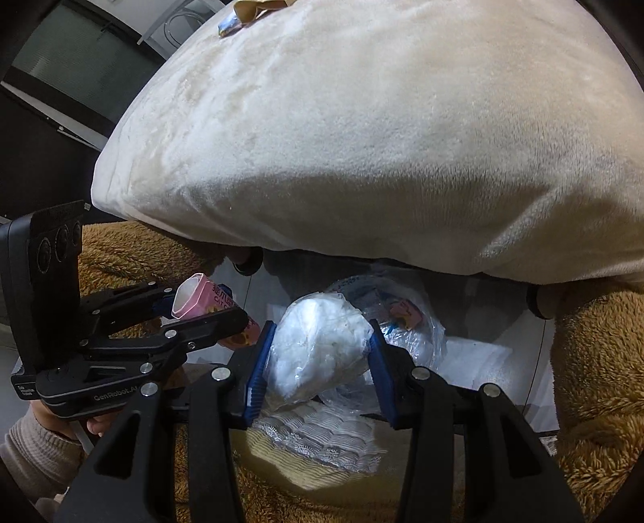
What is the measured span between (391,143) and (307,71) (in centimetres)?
8.1

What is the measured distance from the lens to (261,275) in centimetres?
70.3

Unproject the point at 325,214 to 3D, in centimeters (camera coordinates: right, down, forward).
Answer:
(0.5, -3.8, 17.8)

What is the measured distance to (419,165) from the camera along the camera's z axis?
0.107 meters

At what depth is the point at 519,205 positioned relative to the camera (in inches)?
3.83

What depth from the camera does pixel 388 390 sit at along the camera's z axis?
7.2 cm

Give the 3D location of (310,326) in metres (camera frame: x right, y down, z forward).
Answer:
(-0.004, 0.024, 0.101)

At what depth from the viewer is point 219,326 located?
0.132 meters

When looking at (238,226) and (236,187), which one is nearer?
(236,187)

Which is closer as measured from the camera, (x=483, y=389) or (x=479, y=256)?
(x=483, y=389)

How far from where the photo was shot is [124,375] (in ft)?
0.249

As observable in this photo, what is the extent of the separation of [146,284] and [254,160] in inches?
5.15

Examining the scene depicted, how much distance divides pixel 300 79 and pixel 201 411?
0.589ft

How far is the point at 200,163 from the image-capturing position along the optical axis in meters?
0.174

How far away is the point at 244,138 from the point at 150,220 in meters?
0.233

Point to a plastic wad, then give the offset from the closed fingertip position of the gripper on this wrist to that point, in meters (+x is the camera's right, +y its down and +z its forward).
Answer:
(318,354), offset (-0.001, -0.002, -0.034)

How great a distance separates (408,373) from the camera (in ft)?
0.246

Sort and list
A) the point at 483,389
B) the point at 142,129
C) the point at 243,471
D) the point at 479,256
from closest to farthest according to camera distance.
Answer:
the point at 483,389, the point at 479,256, the point at 243,471, the point at 142,129
